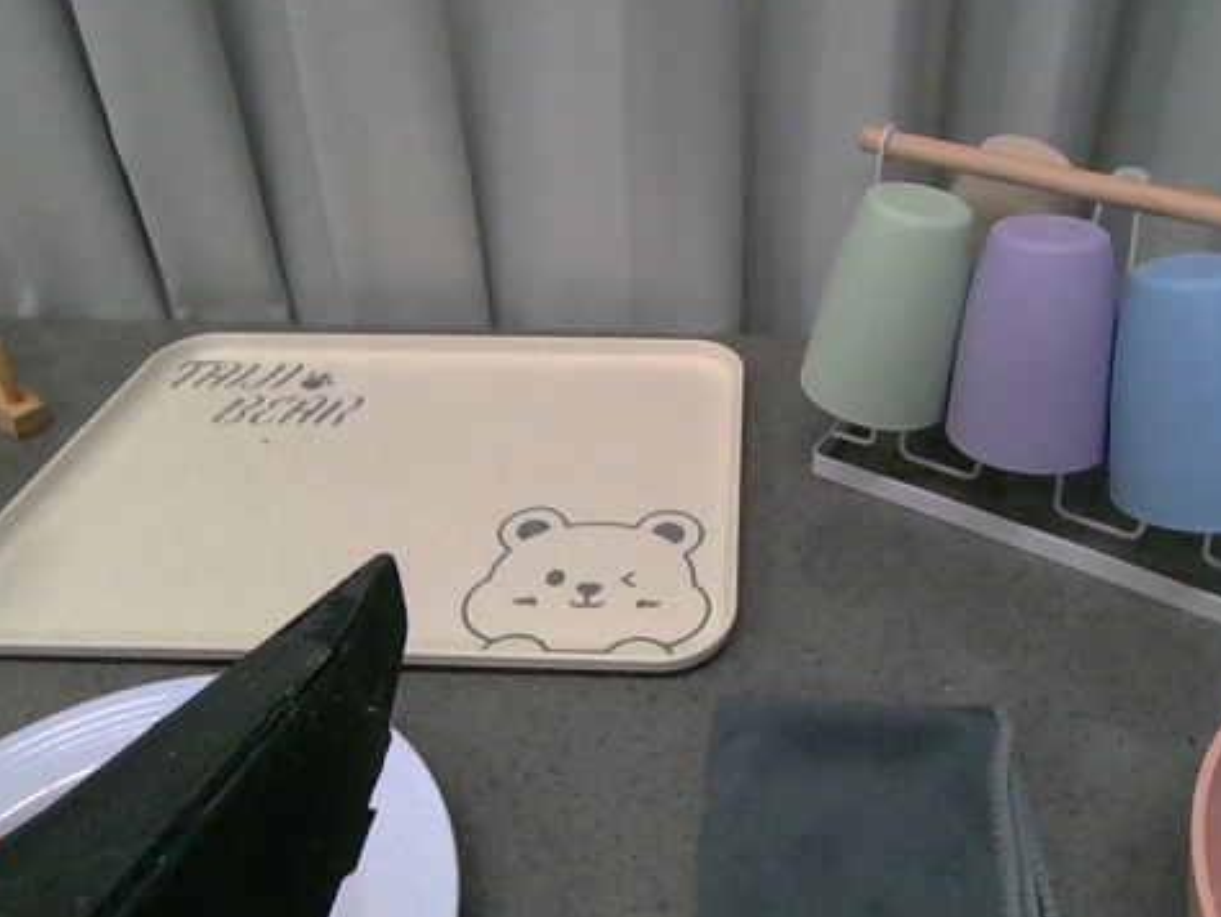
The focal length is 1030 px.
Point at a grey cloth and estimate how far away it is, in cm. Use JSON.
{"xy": [861, 833], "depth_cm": 37.8}
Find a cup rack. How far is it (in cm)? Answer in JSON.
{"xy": [1139, 189], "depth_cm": 48.8}
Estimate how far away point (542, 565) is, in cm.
51.5
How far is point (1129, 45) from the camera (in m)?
0.660
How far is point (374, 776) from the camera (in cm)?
9.3
